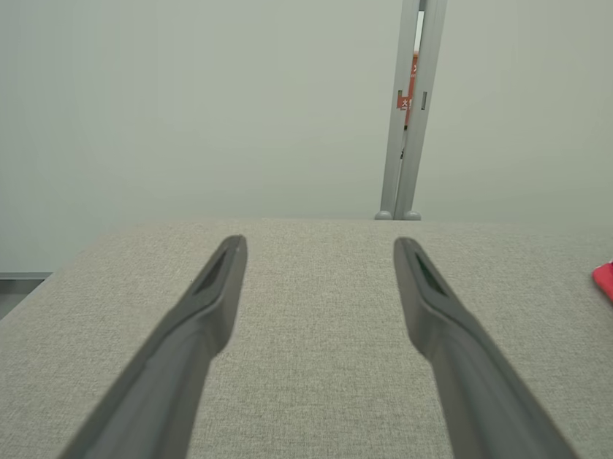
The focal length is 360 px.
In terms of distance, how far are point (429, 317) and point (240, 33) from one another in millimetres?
694

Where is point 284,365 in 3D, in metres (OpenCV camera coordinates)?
(-0.016, 0.100, 0.261)

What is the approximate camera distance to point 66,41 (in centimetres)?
63.8

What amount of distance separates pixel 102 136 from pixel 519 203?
91.3 cm

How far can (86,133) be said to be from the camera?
28.19 inches

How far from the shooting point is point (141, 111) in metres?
0.701

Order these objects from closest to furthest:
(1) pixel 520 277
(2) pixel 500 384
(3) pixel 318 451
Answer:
(2) pixel 500 384 → (3) pixel 318 451 → (1) pixel 520 277

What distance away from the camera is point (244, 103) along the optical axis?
700 mm

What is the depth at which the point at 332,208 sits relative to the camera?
0.808m

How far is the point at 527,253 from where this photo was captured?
400mm

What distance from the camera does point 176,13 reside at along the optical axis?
62.5cm

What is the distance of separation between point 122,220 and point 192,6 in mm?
468

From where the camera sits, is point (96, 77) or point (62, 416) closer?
point (62, 416)

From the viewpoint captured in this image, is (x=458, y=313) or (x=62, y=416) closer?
(x=458, y=313)

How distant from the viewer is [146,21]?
0.629m

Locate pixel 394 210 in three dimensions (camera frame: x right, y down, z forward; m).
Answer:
(0.204, -0.044, 0.815)

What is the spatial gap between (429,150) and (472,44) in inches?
8.19

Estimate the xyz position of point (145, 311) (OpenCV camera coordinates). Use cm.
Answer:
(-14.3, 7.3, 31.8)

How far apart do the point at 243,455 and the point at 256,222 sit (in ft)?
1.010

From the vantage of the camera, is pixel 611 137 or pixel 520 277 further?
pixel 611 137

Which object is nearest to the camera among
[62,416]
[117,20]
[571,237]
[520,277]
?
[62,416]

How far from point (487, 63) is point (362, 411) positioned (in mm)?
692

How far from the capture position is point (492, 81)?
26.88 inches
